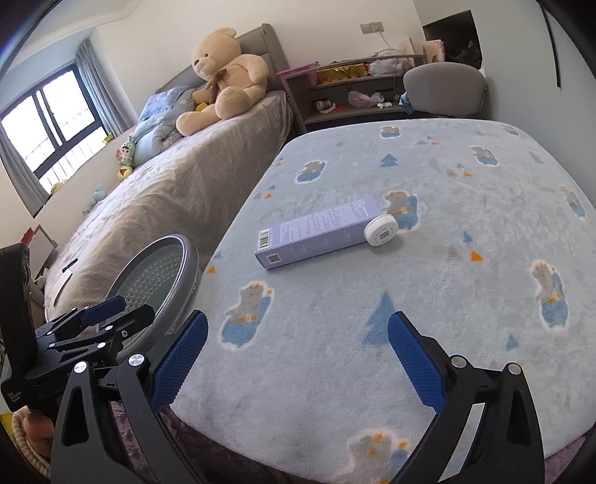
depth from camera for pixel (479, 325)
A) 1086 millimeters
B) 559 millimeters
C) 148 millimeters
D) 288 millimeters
C
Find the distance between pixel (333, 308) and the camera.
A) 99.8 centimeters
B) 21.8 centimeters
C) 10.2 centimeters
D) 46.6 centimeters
B
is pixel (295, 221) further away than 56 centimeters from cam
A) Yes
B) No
B
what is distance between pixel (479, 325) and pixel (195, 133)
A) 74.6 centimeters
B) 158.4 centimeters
B
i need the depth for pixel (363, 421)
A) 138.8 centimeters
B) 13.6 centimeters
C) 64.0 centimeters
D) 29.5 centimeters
B
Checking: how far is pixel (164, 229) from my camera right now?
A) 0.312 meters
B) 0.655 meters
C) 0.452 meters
B
